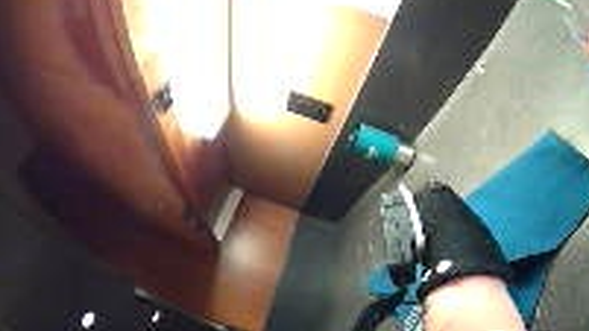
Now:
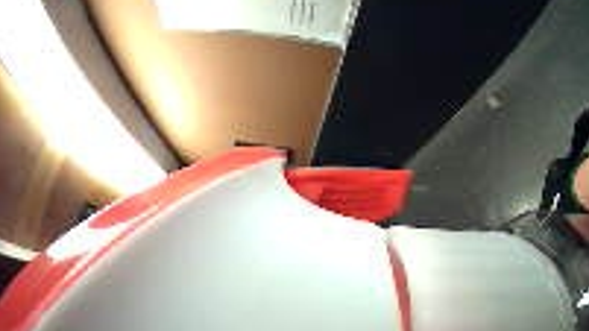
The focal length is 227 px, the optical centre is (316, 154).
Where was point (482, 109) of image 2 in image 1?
[474, 77]
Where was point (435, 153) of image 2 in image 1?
[445, 118]
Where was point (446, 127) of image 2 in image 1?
[455, 97]
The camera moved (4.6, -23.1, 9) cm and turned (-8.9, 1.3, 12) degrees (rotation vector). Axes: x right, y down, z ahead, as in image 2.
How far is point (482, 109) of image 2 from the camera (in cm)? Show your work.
Same point in image 1: (474, 77)
Lens distortion: too large to triangulate
Depth by eye ≈ 29.5 cm
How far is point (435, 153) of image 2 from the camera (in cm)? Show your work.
Same point in image 1: (445, 118)
Lens distortion: too large to triangulate
Depth by eye ≈ 41.2 cm
